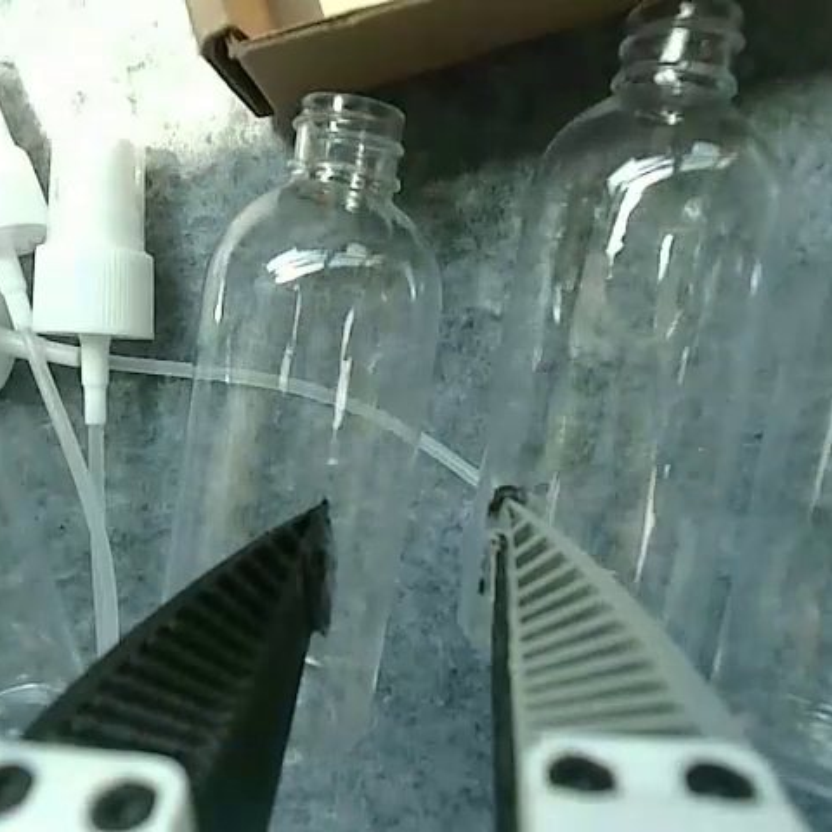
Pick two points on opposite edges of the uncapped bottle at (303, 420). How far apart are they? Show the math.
Physical size ≈ 5.1 cm
Edges: (190, 405), (431, 437)
Size in the image = √((431 - 190)² + (437 - 405)²) = 243 px
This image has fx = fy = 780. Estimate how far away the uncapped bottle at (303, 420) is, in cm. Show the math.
Depth = focal length · physical size / size in the image = 780 · 5.1 / 243 = 16.4 cm
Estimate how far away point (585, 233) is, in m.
0.155
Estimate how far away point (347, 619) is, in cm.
16.8
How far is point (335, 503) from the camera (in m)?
0.165
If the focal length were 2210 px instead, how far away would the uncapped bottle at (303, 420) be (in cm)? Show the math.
Depth = focal length · physical size / size in the image = 2210 · 5.1 / 243 = 46.4 cm
